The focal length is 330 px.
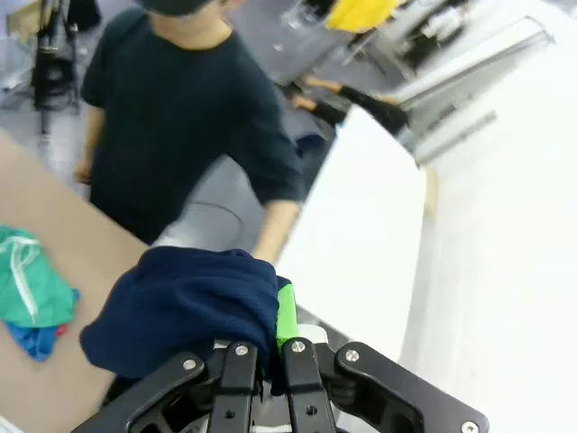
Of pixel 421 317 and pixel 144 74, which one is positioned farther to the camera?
pixel 421 317

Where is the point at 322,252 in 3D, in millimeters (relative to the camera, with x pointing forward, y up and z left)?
(1127, -91, -117)

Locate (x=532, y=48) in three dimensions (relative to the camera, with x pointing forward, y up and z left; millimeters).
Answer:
(2200, 1724, -2371)

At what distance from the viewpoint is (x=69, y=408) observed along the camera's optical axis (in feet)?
1.792

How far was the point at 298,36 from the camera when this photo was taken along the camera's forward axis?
11.404 feet

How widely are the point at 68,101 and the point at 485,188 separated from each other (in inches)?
111.73

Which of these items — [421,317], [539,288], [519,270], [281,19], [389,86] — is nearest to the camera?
[539,288]

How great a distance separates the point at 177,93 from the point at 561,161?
199.7cm

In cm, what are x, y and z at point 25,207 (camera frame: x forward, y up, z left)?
(66.2, 4.9, 68.7)

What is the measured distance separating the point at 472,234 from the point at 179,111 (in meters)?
1.855

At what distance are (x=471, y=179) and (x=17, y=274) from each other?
2.567m

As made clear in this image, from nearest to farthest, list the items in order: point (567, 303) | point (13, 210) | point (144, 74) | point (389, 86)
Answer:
point (144, 74) → point (13, 210) → point (567, 303) → point (389, 86)

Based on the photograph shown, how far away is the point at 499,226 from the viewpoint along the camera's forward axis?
65.02 inches

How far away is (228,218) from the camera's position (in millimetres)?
2030

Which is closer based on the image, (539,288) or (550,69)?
(539,288)

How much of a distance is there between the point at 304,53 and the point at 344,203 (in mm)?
1845

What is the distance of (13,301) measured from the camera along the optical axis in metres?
0.527

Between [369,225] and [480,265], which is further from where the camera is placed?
[480,265]

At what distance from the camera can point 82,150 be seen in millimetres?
1640

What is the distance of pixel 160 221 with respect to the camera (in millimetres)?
968

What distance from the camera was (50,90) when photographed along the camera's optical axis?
1.627m

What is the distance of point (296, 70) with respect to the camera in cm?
268.3

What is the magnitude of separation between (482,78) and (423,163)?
185.8 centimetres
